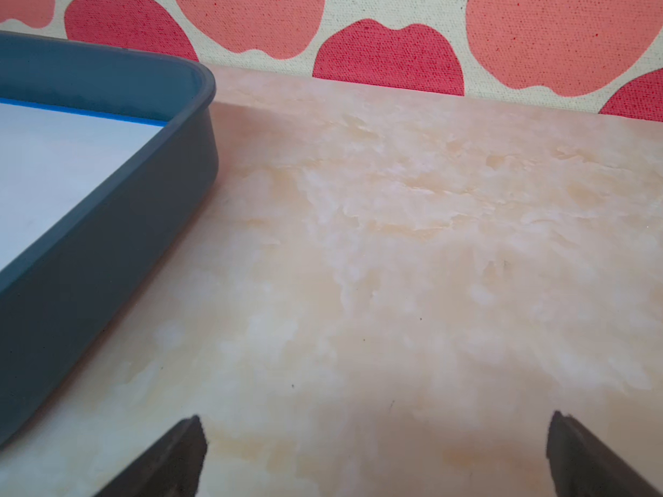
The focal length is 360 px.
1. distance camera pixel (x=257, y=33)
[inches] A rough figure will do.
17 in
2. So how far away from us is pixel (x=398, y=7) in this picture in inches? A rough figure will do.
15 in
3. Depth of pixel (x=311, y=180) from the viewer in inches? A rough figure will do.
11 in
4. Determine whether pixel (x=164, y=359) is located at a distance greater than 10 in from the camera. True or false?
False
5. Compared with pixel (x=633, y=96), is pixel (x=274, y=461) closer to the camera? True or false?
True
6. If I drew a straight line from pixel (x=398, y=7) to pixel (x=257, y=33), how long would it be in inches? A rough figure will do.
7 in
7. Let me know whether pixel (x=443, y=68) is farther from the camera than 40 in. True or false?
False
